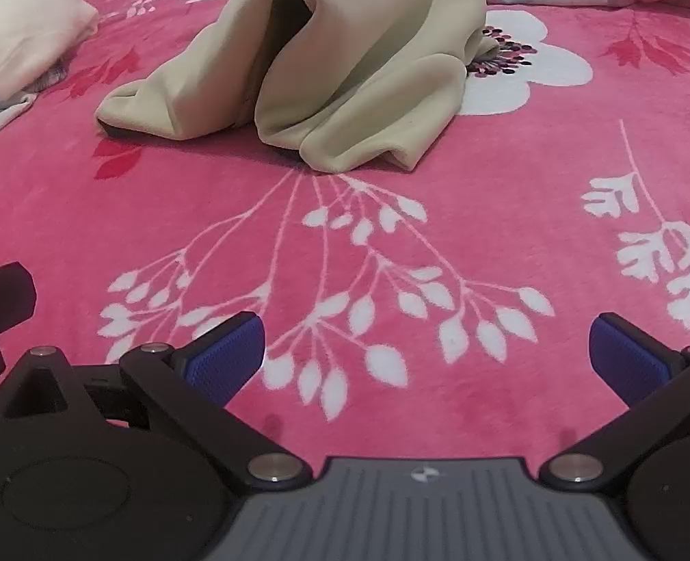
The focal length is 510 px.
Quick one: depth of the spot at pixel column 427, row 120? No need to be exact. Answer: about 324 millimeters
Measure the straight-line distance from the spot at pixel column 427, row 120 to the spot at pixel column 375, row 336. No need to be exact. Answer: about 169 millimeters
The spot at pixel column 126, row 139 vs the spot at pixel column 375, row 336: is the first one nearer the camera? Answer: no
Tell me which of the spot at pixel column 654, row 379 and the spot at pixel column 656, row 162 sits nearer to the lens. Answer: the spot at pixel column 654, row 379
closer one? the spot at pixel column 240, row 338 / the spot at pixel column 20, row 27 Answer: the spot at pixel column 240, row 338
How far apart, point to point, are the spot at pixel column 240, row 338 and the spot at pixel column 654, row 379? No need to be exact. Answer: about 95 millimeters
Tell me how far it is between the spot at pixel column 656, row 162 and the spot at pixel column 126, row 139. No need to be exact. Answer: about 394 millimeters
